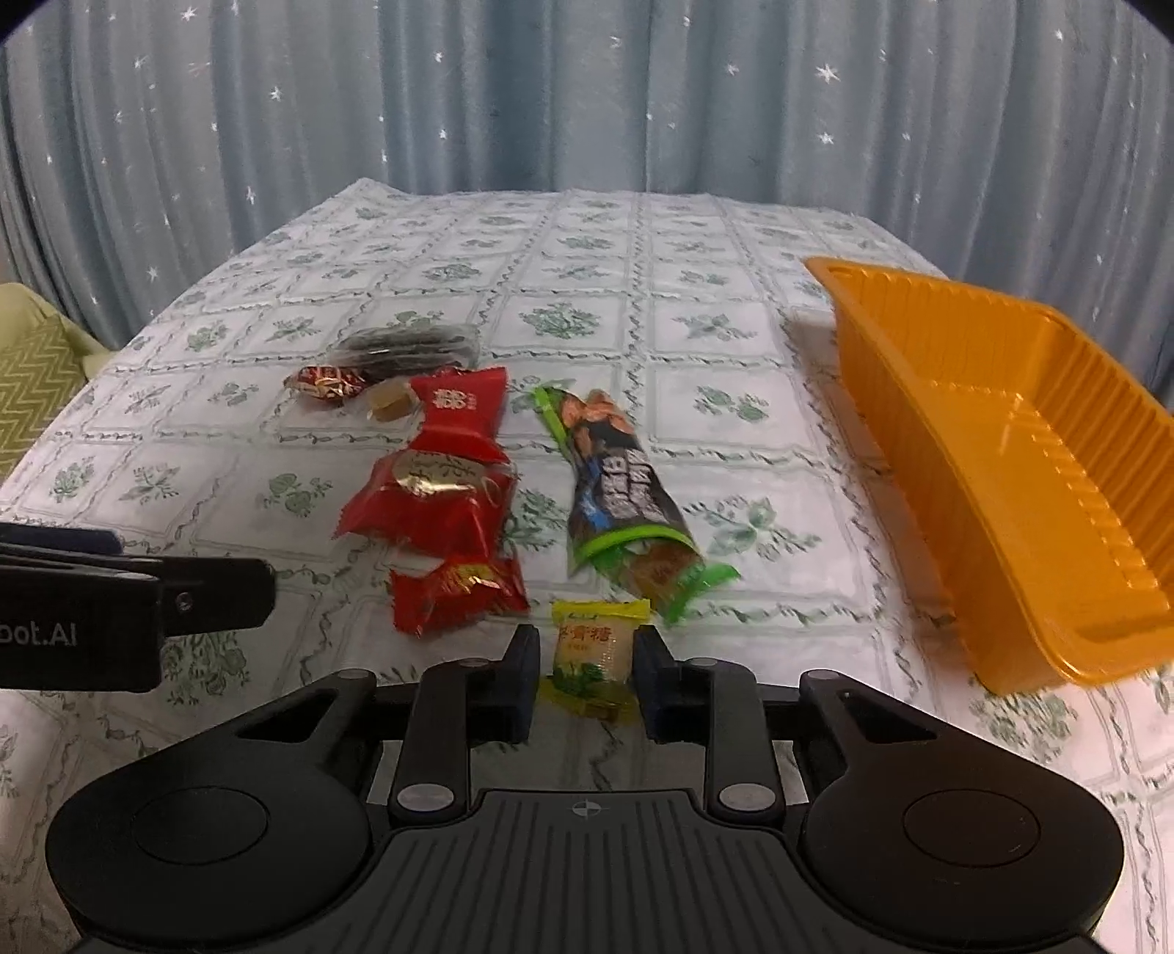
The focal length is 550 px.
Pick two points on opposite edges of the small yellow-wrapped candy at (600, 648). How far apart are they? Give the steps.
Actual size: about 3.3 cm
Opposite edges: (600, 718), (601, 600)
Size in pixels = sqrt((601 - 600)^2 + (718 - 600)^2) = 118 px
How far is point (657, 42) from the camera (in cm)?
52.8
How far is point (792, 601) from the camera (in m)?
0.18
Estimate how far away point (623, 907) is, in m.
0.04
